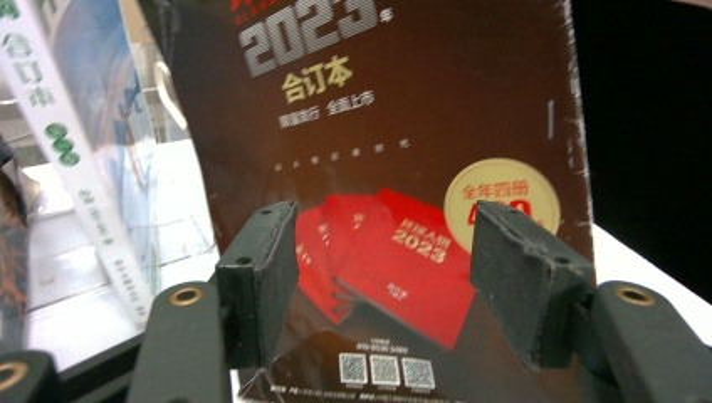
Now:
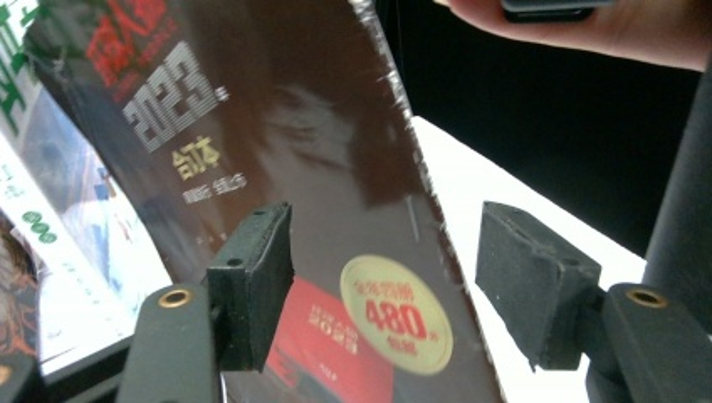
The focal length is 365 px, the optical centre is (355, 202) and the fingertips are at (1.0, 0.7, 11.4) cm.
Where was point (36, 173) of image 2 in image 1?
[65, 76]
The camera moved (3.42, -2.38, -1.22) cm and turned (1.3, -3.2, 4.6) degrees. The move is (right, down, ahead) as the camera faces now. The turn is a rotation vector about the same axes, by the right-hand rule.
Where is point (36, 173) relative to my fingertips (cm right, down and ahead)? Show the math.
Match in image 1: (65, 76)
Lens distortion: small
With the camera's turn undone = (65, 76) rotated by (-1.3, 3.2, -4.6) degrees = (90, 112)
Shift in y = 112 - 173 = -61 px
Pixels from centre = 112 - 202 = -90 px
Depth = (focal length * move down - pixels from centre * move ahead) / shift = (365 * (-2.38) - (-90) * (-1.22)) / (-61) = (-868.7 - 109.8) / (-61) = -978.5 / (-61) = 16.0 cm
Right of the camera = (x - centre x) * depth / focal length = (36 - 355) * 16.0 / 365 = -14.0 cm
Down from the camera = (y - centre y) * depth / focal length = (173 - 202) * 16.0 / 365 = -1.3 cm
From the fingertips = (right, down, depth) - fingertips = (-14.0, -1.3, 16.0) - (1.0, 0.7, 11.4) = (-15.0, -2.0, 4.6) cm
Is that point where the fingertips would close? no
